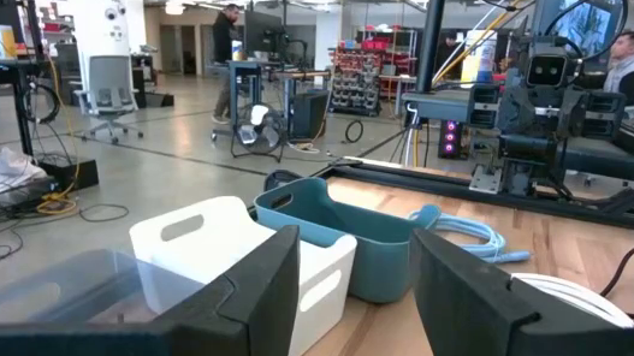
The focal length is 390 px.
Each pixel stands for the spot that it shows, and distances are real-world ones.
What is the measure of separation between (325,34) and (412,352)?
5.000 metres

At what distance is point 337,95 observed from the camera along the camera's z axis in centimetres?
469.4

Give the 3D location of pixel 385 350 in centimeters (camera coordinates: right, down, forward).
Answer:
(5.5, 13.8, 31.2)

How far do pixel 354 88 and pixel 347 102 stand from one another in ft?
0.622

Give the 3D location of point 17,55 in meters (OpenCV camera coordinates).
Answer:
(-1.885, -0.769, 2.436)

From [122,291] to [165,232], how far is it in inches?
2.74

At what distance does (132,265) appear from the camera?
0.375 m

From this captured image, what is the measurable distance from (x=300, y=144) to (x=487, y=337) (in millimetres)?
3618

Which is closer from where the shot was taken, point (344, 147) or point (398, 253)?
point (398, 253)

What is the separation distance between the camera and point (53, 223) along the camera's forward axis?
2354mm

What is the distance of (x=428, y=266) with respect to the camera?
0.090 meters

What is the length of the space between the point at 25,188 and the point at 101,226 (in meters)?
0.819

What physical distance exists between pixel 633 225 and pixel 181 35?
5674mm

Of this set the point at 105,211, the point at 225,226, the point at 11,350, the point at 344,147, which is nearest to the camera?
the point at 11,350

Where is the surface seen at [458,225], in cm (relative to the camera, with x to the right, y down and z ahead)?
(21.0, 7.0, 57.6)

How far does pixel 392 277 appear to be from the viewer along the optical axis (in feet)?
1.257

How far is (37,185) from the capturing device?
8.937 ft

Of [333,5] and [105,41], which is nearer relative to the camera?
[105,41]

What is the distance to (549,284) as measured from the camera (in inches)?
13.55

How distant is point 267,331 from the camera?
2.82 inches

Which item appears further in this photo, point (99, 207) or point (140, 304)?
point (99, 207)

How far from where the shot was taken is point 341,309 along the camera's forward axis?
1.172 feet

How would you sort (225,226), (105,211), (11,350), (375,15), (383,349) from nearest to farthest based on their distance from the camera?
(11,350) → (383,349) → (225,226) → (105,211) → (375,15)
